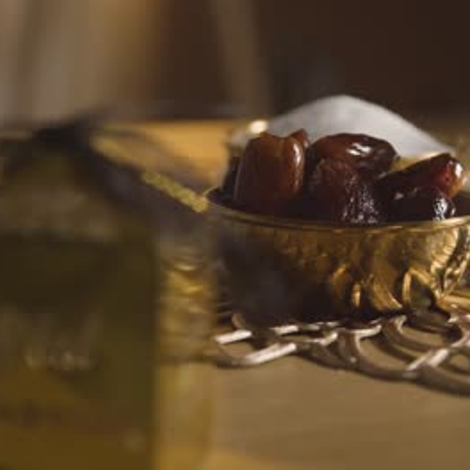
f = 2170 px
The overall length of the date fruit at (x=424, y=177) works out to 3.7 centimetres.
Seen from the camera, the bowl of dates at (x=342, y=226) lies at a depth of 89.4 centimetres.
